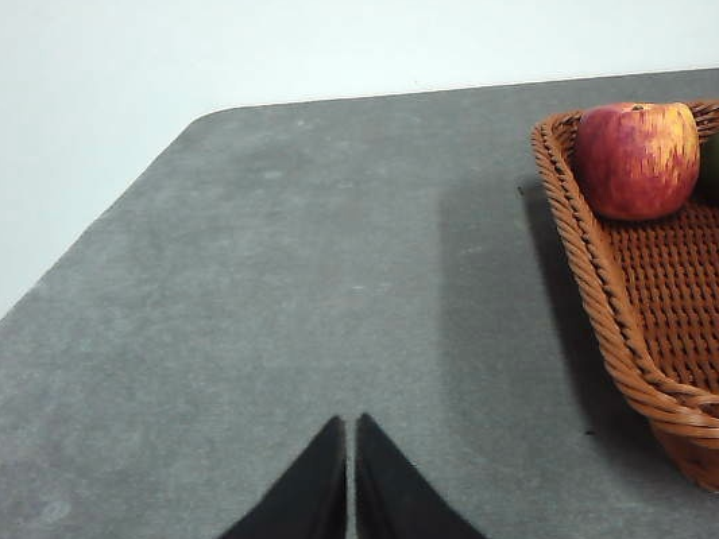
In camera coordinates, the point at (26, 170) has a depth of 80.0 cm.
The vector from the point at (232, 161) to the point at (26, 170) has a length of 36.6 cm.
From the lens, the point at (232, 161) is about 60.4 cm away.
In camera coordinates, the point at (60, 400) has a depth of 31.4 cm.
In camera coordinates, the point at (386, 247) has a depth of 41.5 cm.
